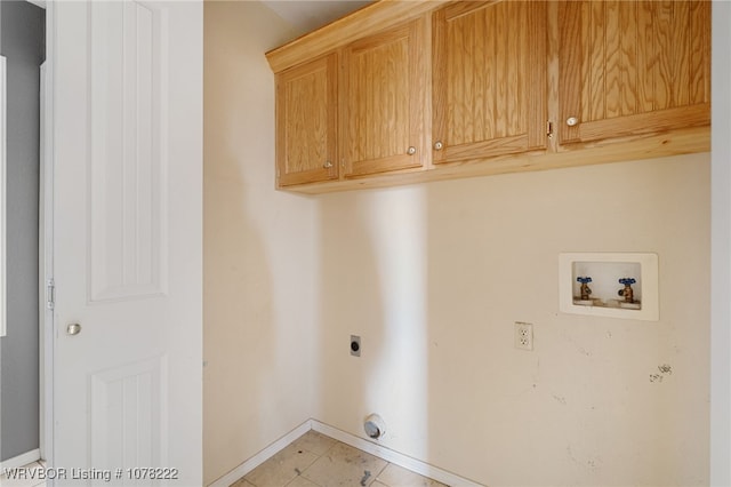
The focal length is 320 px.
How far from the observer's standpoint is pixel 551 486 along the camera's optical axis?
1.37 m

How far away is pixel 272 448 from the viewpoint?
1.83m

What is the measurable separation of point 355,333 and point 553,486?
114cm

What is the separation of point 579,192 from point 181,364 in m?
1.62

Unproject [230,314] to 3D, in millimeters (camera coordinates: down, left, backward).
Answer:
(365, 693, -1639)

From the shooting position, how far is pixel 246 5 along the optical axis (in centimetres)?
170

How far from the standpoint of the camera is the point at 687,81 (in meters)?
0.92

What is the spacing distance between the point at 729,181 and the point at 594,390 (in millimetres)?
1026

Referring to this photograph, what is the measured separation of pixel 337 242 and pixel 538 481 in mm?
1512

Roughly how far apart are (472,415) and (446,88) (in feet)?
4.92

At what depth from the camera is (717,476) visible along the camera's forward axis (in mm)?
598

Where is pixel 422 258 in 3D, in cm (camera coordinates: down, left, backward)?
(8, -30, -168)

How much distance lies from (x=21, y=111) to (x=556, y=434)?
9.42ft

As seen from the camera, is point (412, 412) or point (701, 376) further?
point (412, 412)

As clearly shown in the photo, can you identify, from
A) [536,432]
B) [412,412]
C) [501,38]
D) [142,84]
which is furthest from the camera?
[412,412]

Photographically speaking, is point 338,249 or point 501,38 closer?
point 501,38

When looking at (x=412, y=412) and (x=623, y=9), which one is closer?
(x=623, y=9)

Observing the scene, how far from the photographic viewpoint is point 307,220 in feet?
6.77

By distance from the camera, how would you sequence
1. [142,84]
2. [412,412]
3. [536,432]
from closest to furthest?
[142,84]
[536,432]
[412,412]

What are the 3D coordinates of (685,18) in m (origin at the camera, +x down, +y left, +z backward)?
(-0.65, -0.93, -0.92)

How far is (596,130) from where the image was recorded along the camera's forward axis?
1.04 meters

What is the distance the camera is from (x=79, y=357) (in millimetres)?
848

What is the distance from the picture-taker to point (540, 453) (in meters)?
1.39
